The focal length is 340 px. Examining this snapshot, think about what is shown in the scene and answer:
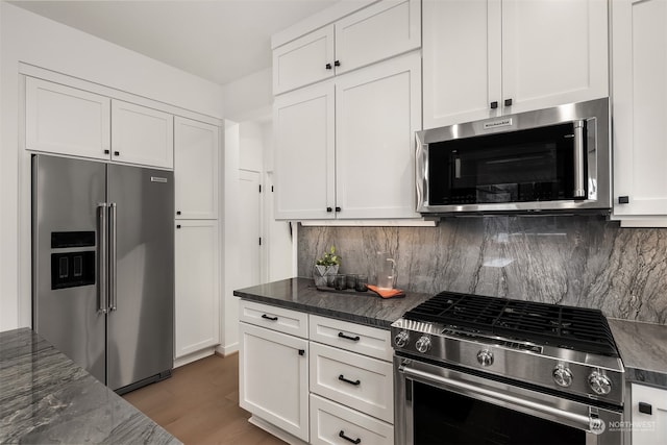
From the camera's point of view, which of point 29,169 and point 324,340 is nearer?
point 324,340

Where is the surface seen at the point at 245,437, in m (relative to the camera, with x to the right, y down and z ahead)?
(-0.58, 1.41, 2.21)

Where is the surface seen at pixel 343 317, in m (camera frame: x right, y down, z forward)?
(0.05, 0.49, 1.76)

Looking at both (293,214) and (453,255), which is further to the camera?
(293,214)

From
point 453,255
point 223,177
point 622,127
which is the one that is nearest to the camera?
point 622,127

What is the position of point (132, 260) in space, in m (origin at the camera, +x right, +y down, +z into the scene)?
(-1.64, 0.31, 2.76)

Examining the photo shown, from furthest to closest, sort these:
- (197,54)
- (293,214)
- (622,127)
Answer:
(197,54) > (293,214) > (622,127)

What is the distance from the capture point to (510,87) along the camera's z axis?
159 cm

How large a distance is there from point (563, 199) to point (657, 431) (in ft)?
2.76

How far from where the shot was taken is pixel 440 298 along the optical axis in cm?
185

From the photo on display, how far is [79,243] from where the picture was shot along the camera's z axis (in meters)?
2.47

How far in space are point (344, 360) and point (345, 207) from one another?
0.90 meters

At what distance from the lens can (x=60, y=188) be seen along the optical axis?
7.79 ft

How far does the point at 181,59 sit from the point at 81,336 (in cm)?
238

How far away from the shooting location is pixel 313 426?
1.90 m

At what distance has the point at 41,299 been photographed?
2.29 m

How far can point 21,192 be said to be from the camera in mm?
2258

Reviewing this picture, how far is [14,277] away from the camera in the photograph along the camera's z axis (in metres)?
2.21

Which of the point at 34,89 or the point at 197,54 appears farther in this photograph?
the point at 197,54

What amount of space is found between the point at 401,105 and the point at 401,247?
0.88 m

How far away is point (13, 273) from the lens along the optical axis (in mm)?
2199

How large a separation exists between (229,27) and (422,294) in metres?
2.33

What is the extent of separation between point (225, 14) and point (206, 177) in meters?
1.54
